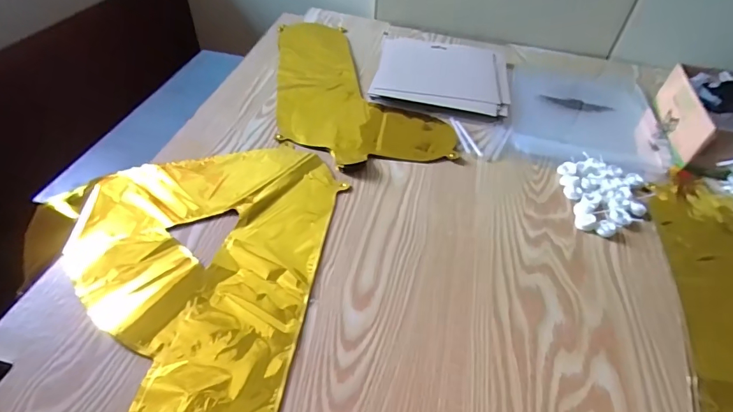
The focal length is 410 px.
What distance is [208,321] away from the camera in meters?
0.365

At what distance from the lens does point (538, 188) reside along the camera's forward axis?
52.0cm

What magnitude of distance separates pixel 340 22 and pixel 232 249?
0.605 metres

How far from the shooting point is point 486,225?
469mm

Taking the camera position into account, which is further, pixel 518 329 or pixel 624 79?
pixel 624 79

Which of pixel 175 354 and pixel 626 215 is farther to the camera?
pixel 626 215

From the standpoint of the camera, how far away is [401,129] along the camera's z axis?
1.927 ft

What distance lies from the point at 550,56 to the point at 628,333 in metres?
0.550

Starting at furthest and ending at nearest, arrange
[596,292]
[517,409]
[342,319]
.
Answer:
[596,292]
[342,319]
[517,409]

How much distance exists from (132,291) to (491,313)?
0.338m

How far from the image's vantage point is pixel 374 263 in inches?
16.57

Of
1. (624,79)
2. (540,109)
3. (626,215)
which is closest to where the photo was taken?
(626,215)

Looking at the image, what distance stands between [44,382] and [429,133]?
1.625 ft

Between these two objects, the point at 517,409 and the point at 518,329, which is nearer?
the point at 517,409

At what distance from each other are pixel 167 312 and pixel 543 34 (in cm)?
87.6

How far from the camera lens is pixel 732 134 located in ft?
1.729

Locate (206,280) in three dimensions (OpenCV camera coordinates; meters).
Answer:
(-0.154, 0.072, 0.392)

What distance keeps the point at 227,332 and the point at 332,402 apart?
4.39 inches

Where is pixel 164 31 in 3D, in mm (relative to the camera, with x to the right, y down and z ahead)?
(-591, -511, 1192)

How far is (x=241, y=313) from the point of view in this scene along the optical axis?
1.219ft

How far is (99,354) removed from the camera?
1.110 ft

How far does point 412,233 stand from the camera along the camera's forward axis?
45.3cm

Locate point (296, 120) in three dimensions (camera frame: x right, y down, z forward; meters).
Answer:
(-0.101, -0.123, 0.582)
